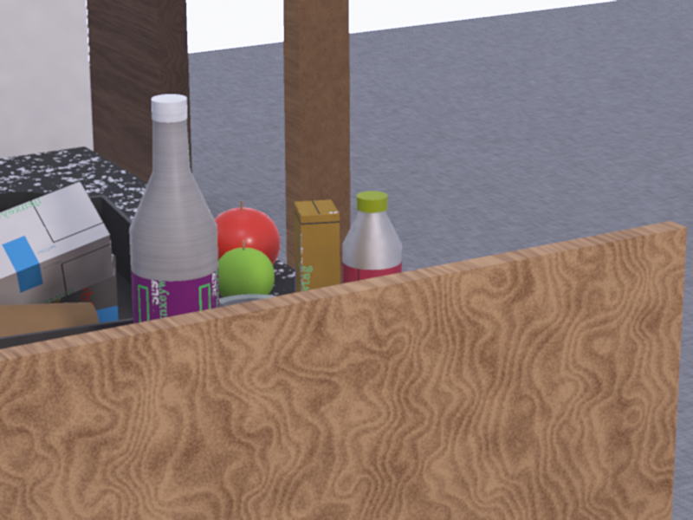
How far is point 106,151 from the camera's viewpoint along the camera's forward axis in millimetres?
5083

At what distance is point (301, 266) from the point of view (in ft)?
5.92

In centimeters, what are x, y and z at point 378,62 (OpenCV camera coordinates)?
(11.2, -68.1, 677.3)

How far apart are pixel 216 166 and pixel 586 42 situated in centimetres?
205.0

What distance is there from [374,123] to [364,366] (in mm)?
4560

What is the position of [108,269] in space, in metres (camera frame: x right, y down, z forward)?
(-0.232, 0.009, 1.911)

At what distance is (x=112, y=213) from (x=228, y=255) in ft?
0.57

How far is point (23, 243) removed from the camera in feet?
6.10

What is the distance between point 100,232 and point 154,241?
21.2 centimetres

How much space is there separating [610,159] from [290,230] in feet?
6.83

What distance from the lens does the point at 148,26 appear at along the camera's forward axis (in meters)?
4.72

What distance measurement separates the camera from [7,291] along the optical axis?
1.86 metres

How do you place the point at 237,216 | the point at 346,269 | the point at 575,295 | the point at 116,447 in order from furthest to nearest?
the point at 237,216
the point at 346,269
the point at 575,295
the point at 116,447

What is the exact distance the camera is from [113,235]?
2153 mm

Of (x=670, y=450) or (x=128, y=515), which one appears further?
(x=670, y=450)

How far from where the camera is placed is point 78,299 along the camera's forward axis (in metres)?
1.97

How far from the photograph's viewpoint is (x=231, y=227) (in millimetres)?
2104

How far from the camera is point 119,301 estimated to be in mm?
2067

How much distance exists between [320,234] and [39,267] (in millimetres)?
274

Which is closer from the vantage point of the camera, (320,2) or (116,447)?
(116,447)

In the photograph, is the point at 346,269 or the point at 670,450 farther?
the point at 346,269

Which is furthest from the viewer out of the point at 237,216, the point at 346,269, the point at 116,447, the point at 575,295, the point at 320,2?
the point at 320,2

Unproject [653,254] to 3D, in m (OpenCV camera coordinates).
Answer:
(0.245, -0.004, 1.562)
